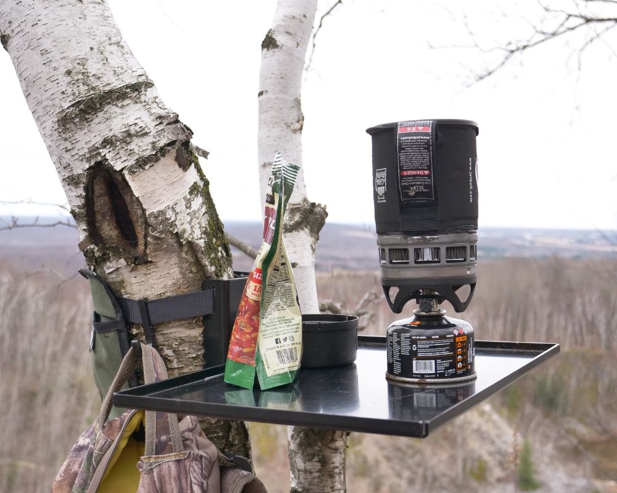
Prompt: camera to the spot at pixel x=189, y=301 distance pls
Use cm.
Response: ~104.7 cm.

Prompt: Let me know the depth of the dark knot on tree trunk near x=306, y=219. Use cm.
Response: ~139.4 cm.

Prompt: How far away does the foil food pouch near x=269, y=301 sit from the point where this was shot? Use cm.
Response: ~93.0 cm.

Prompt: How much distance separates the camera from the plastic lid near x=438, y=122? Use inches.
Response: ~36.7 in.

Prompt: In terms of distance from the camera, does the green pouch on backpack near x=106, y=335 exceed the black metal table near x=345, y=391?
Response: Yes.

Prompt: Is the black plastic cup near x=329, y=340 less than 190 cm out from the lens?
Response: Yes.

